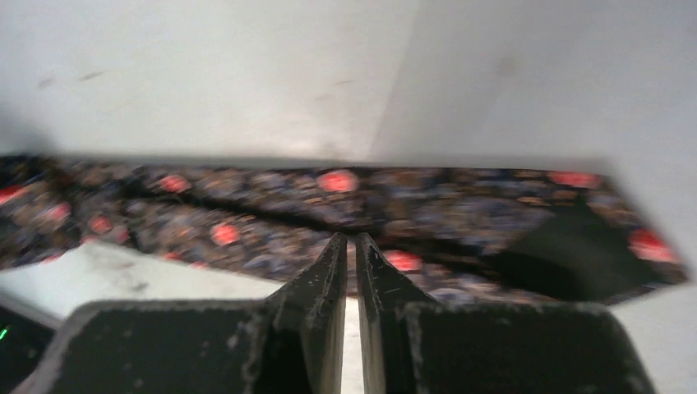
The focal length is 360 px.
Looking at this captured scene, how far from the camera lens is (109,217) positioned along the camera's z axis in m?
0.199

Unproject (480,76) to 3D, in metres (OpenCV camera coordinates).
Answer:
(0.042, -0.039, 0.115)

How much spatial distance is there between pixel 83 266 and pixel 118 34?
0.195 m

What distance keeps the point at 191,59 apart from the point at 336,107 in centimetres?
6.4

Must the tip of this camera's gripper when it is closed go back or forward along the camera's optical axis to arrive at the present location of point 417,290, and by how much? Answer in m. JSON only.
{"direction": "back", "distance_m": 0.062}

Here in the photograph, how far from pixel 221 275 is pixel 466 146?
0.162m

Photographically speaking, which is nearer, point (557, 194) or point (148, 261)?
point (557, 194)

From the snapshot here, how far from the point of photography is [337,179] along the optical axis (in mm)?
148

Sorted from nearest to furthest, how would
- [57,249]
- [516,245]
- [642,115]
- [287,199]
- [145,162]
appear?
[642,115], [516,245], [287,199], [145,162], [57,249]

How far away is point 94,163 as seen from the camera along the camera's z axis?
19.3cm

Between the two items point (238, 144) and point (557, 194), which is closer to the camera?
point (557, 194)

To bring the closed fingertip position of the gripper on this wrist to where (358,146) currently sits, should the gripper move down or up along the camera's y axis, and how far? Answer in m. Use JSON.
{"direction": "up", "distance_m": 0.038}

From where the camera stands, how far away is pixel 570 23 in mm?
100

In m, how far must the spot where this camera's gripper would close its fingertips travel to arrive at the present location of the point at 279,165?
0.045

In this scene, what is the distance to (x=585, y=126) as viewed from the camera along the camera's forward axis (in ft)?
0.371

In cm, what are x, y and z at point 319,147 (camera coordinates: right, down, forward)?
(-1.3, -2.1, 14.7)

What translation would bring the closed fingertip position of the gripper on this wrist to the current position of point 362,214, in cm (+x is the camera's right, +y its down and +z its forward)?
(0.6, -1.0, 0.4)

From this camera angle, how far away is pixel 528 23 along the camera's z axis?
0.104 meters

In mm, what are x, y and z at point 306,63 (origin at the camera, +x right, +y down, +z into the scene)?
(-17, -49, 130)

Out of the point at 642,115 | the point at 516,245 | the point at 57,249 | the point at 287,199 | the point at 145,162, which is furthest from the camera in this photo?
the point at 57,249

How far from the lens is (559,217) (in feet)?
0.427

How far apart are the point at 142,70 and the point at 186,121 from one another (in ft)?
0.090

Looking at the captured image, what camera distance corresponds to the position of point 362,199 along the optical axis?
0.149 m

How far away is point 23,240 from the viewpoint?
19.8 cm

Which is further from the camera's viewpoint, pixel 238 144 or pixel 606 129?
pixel 238 144

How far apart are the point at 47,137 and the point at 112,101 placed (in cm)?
6.4

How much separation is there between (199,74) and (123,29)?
0.121 ft
